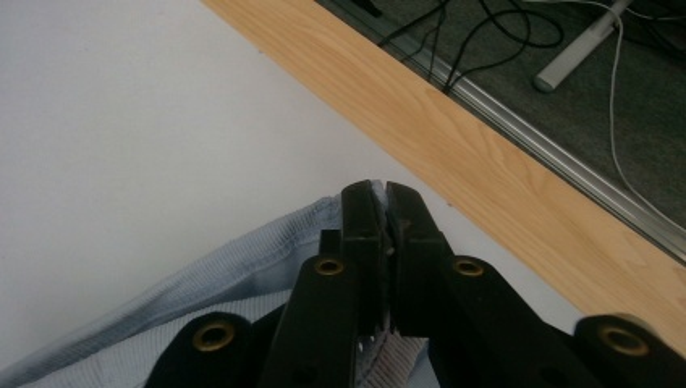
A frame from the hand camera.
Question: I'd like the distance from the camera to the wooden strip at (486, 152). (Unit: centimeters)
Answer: 29.5 centimeters.

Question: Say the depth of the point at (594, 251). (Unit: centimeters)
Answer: 26.6 centimeters.

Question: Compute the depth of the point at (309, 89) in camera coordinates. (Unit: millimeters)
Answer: 308 millimeters.

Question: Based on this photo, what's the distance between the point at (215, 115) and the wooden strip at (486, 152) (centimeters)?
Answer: 22.0 centimeters.

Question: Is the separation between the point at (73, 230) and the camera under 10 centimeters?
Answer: No.

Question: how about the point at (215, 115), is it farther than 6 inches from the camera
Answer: Yes.

